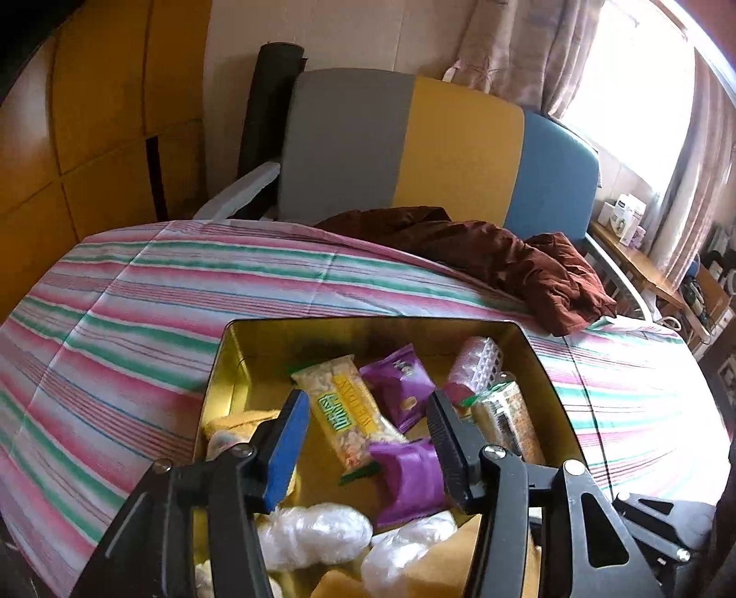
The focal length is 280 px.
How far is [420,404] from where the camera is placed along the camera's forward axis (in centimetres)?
21.9

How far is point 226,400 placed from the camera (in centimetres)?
20.1

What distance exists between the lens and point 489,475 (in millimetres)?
66

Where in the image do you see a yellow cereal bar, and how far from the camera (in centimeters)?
[343,407], 20.9 centimeters

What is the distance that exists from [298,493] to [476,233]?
408 mm

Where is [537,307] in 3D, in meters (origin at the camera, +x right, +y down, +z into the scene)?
(0.239, -0.019, 0.342)

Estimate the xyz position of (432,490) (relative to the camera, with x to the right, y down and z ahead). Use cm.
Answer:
(4.4, 11.2, 16.0)

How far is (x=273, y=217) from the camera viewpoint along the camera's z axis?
35.22 inches

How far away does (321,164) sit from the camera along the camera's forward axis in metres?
0.782

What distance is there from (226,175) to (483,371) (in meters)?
1.338

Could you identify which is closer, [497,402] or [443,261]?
[497,402]

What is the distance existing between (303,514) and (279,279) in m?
0.276

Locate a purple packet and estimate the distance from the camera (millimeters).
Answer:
[410, 479], 161 millimeters

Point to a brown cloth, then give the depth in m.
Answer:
[506,262], 0.369 m

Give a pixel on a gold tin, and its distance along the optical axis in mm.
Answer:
(216, 382), 184 mm

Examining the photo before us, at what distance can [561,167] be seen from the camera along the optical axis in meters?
0.695

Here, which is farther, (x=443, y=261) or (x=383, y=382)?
(x=443, y=261)

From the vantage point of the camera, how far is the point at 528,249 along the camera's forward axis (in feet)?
1.176

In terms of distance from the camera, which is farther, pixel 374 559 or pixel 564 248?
pixel 564 248

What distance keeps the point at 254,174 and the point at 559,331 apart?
2.707 ft

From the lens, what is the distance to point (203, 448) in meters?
0.144
